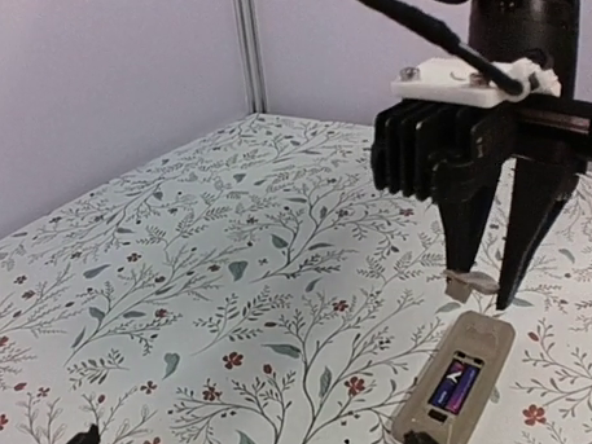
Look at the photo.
<question>camera to pixel (x=316, y=99) distance pls
(Unit: mm)</question>
<answer>887 millimetres</answer>
<question>Guess how far pixel (x=258, y=413) is from the lens. (Unit: mm)</question>
<answer>282 millimetres</answer>
<question>Tell me the distance between the camera and pixel (x=352, y=177). (Unit: mm)</question>
<answer>596 millimetres</answer>
<question>How far does the camera sit from pixel (x=391, y=273)? (Unit: mm)</question>
<answer>409 millimetres</answer>
<question>whether pixel (x=549, y=240) is farther from the viewer than pixel (x=486, y=332)</question>
<answer>yes</answer>
<question>At what distance from the camera does pixel (x=163, y=74) appear? (Unit: mm)</question>
<answer>732 millimetres</answer>
